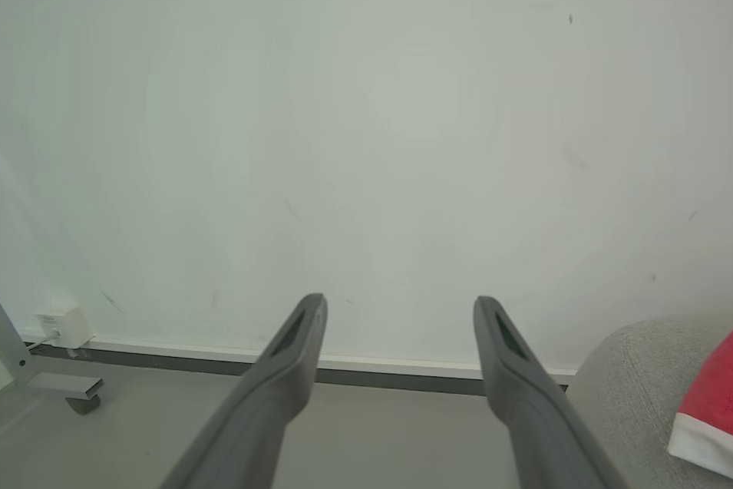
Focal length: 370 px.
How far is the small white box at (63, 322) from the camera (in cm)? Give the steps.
Real size ~ 10.7 cm
Endpoints: (55, 304), (75, 348)
Apparent size = sqrt((75 - 55)**2 + (348 - 304)**2) = 48 px
Distance = focal length * real size / apparent size = 370 * 10.7 / 48 = 82.5 cm
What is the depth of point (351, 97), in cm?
51.4
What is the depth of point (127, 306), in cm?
79.6
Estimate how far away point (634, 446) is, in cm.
26.1
